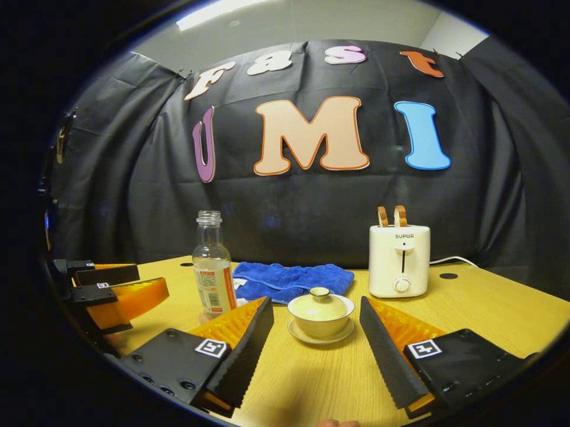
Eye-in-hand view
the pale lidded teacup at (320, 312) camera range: 20.6 cm
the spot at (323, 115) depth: 56.3 cm
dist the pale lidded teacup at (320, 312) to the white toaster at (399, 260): 20.7 cm
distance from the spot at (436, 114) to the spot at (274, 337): 86.4 cm
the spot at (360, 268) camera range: 57.8 cm
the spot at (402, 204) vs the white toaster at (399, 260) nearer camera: the white toaster at (399, 260)
